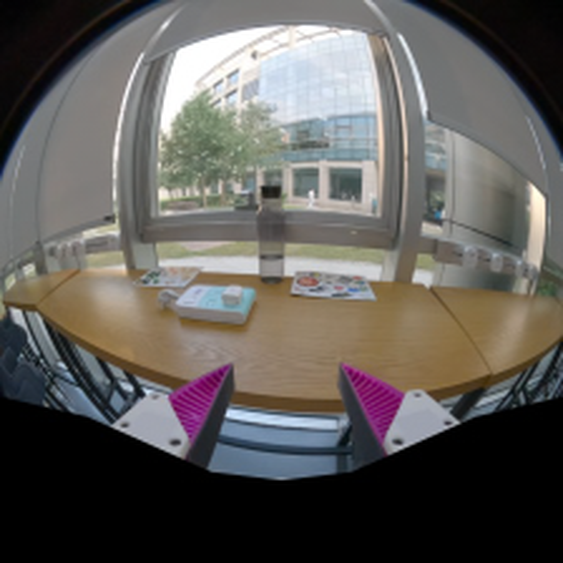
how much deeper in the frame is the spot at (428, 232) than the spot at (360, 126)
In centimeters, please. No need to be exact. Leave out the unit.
11
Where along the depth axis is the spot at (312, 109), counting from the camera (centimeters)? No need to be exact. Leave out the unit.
52
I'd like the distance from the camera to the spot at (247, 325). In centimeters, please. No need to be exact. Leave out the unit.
41
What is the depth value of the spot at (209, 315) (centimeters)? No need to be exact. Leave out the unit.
41
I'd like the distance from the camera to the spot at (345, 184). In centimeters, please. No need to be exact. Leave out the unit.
62
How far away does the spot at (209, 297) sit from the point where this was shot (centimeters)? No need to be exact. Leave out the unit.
45
